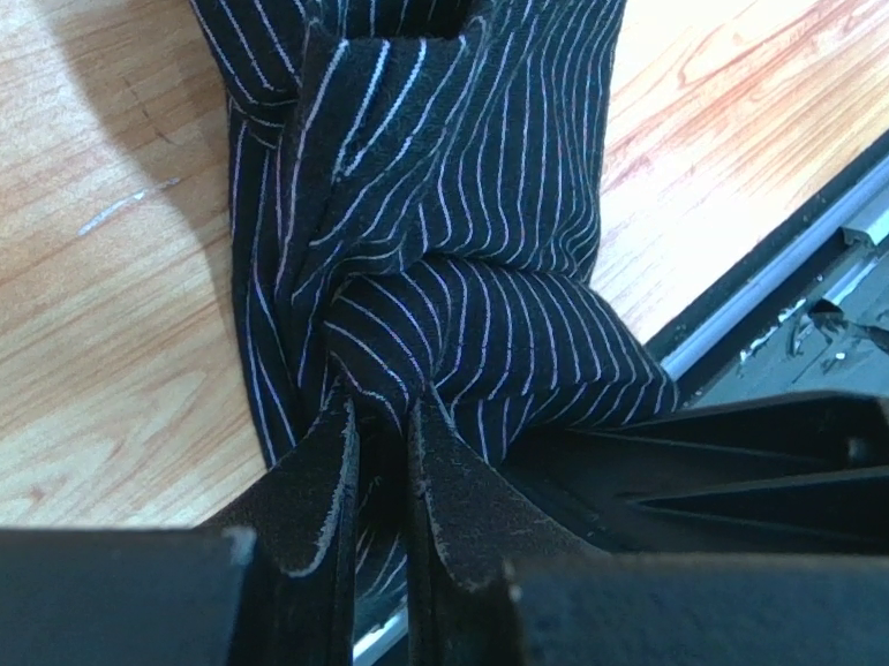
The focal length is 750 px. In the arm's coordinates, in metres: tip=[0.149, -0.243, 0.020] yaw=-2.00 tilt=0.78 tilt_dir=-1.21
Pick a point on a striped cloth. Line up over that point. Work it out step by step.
Striped cloth: at (408, 6)
Going straight down, the gripper lands at: (345, 365)
Gap right in the picture ≈ 0.001 m
Gap up in the picture ≈ 0.072 m
Picture right, in the arm's axes = (cos(yaw), sin(yaw)) = (cos(-2.00), sin(-2.00)) = (-0.416, -0.909)
Picture up, in the arm's axes = (-sin(yaw), cos(yaw)) = (0.909, -0.416)
Move = gap right * picture right + gap up * picture up = 0.001 * (-0.416, -0.909) + 0.072 * (0.909, -0.416) = (0.065, -0.031) m
Goal = tip + move = (0.149, -0.243) + (0.065, -0.031) = (0.214, -0.274) m
Distance to move = sqrt(0.065^2 + (-0.031)^2) = 0.072 m
Already lined up (within 0.02 m)? 0.072 >= 0.02, so no
